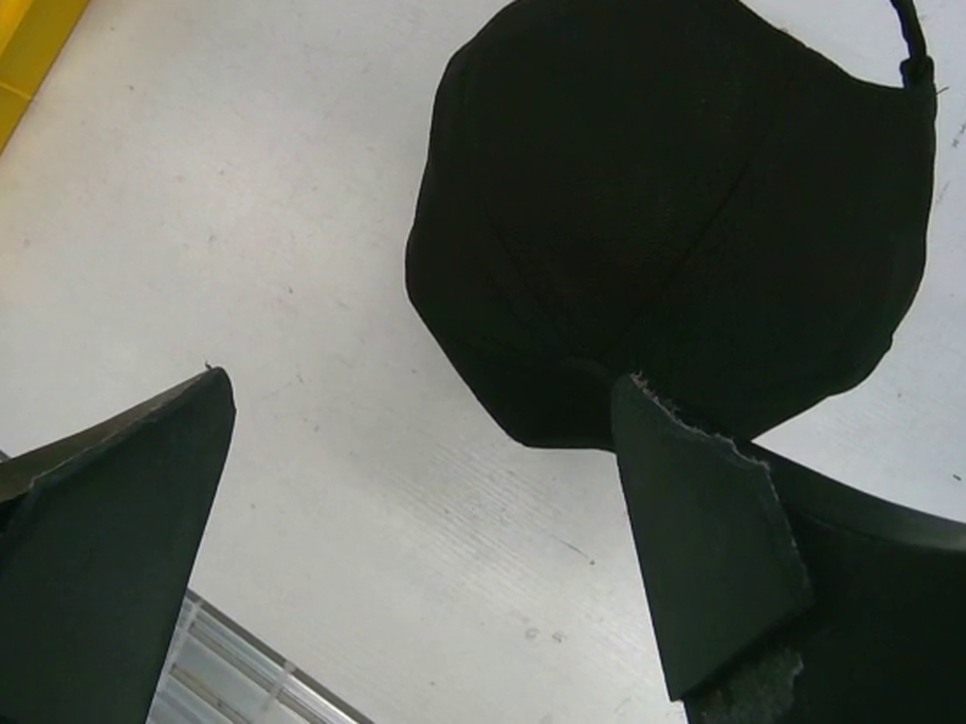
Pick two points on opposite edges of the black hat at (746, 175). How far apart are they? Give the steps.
Real span ≈ 14.7 cm
Edges: (425, 175), (931, 175)
Apparent span = 931 − 425 = 506 px
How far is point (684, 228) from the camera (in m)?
0.166
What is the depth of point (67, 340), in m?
0.473
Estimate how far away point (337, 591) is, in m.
0.427
